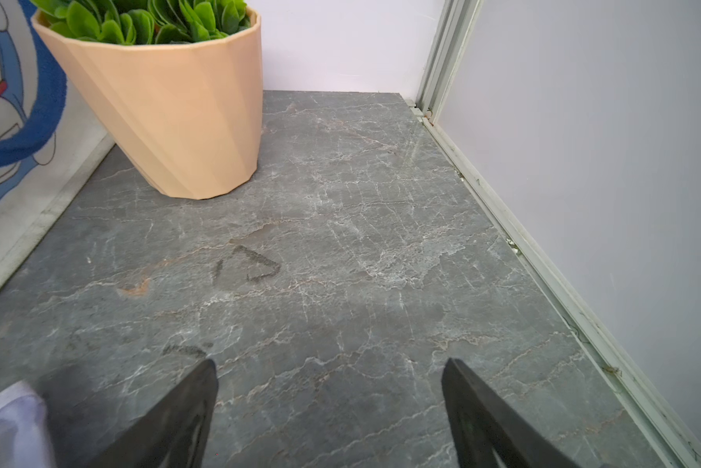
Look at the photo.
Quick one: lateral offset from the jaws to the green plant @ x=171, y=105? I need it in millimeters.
102mm to the left
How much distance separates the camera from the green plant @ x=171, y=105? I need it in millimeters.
167mm
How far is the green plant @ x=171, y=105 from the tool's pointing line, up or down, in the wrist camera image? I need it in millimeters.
78mm up
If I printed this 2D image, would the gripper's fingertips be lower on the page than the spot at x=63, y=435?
no
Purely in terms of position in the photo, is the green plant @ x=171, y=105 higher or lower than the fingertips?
higher
